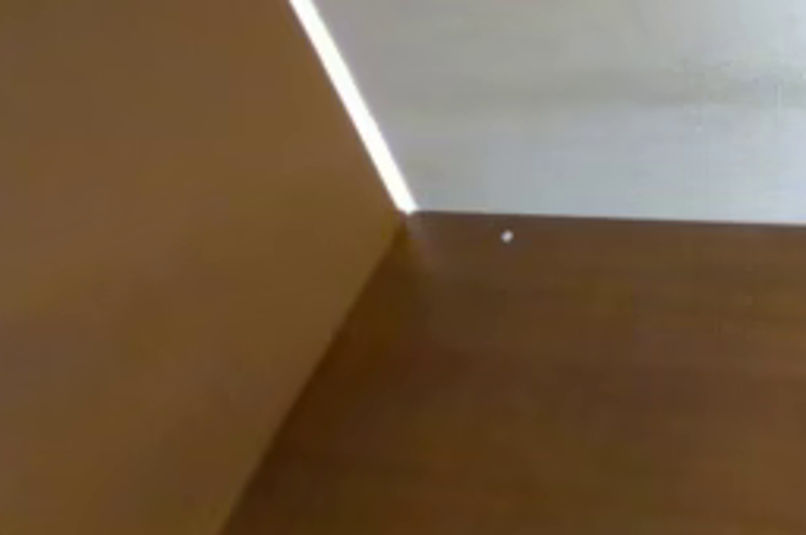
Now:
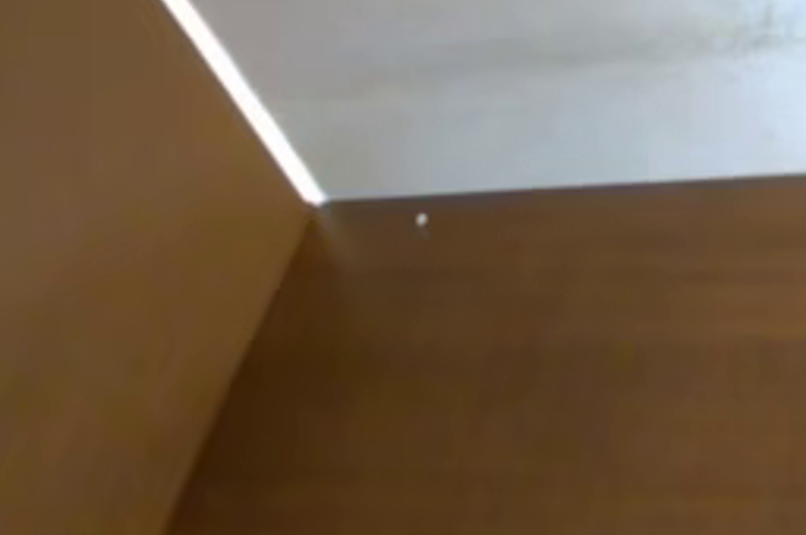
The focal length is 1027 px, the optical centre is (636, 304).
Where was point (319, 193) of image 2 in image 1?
[412, 203]
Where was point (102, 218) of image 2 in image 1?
[216, 204]
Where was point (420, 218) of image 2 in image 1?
[505, 235]
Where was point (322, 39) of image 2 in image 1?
[436, 57]
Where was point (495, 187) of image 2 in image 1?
[581, 213]
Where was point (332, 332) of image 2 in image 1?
[412, 335]
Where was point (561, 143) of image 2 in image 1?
[650, 176]
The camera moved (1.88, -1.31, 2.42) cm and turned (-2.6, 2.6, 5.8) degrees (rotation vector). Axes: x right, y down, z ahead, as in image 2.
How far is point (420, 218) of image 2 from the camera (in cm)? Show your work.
Same point in image 1: (505, 235)
Lens distortion: small
Corrected for the turn = (505, 235) rotated by (2.6, -2.6, -5.8) degrees = (448, 204)
Parallax in x = 448 − 420 = 28 px
Pixels from centre = 448 − 636 = -188 px
Depth = (focal length × move right − pixels from centre × move ahead) / parallax = (1027 × 1.88 − (-188) × 2.42) / 28 = (1930.76 − (-454.96)) / 28 = 2385.72 / 28 = 85.2 cm
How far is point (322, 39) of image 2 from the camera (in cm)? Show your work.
Same point in image 1: (436, 57)
Lens distortion: small
Corrected for the turn = (436, 57) rotated by (2.6, -2.6, -5.8) degrees = (358, 29)
Parallax in x = 358 − 322 = 36 px
Pixels from centre = 358 − 636 = -278 px
Depth = (focal length × move right − pixels from centre × move ahead) / parallax = (1027 × 1.88 − (-278) × 2.42) / 36 = (1930.76 − (-672.76)) / 36 = 2603.52 / 36 = 72.3 cm
